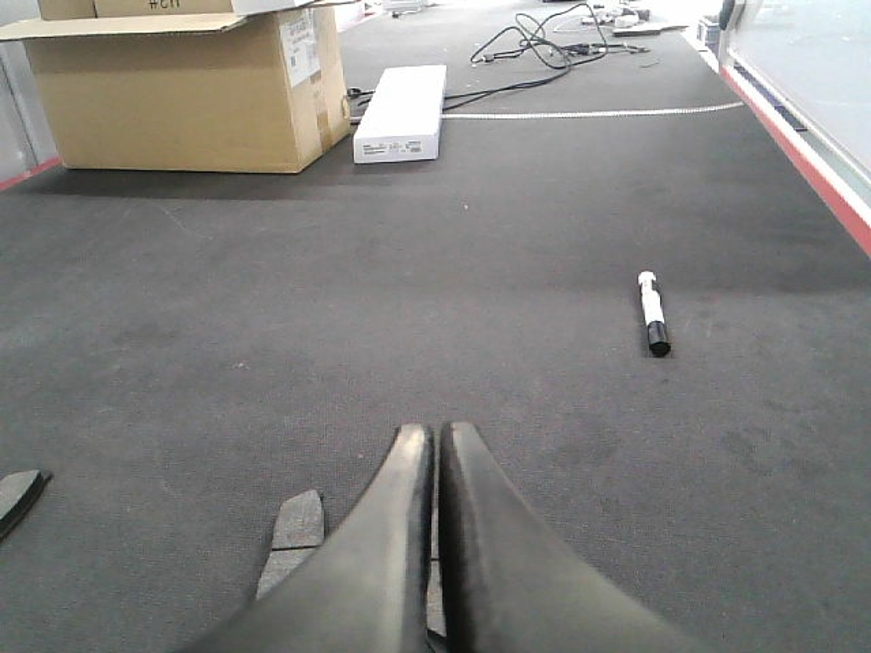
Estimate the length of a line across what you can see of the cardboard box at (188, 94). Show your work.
Physical span ≈ 51.3 cm
Edge pixels: (42, 101), (344, 88)
Apparent span = √((344 - 42)² + (101 - 88)²) = 302 px
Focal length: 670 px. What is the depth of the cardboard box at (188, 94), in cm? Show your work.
Distance = focal length × physical span / apparent span = 670 × 51.3 / 302 = 113.8 cm
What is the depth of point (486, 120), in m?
1.34
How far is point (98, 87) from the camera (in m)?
1.12
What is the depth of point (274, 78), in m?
1.04
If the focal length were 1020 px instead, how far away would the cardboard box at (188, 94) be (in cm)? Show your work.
Distance = focal length × physical span / apparent span = 1020 × 51.3 / 302 = 173.3 cm
